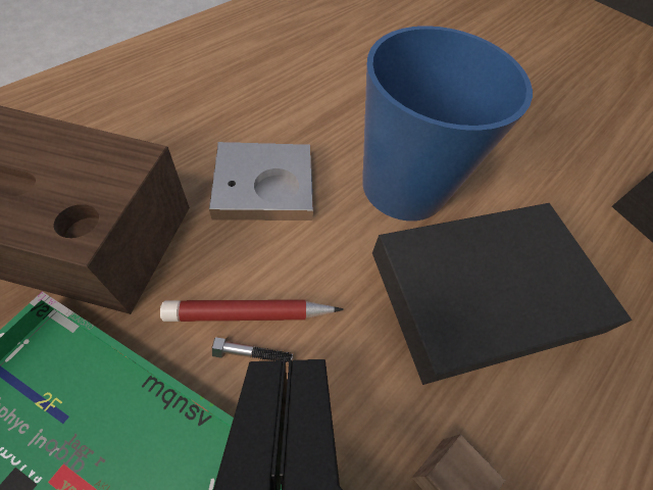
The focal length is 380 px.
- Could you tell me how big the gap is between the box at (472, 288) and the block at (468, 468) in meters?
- ~0.025 m.
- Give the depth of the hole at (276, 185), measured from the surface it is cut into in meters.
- ~0.007 m.
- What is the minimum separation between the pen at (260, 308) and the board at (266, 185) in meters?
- ~0.056 m.
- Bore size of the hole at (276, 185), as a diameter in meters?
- ~0.028 m.
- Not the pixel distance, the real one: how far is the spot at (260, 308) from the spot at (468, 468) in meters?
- ~0.115 m.
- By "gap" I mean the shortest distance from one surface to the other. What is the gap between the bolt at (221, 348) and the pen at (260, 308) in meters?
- ~0.008 m.
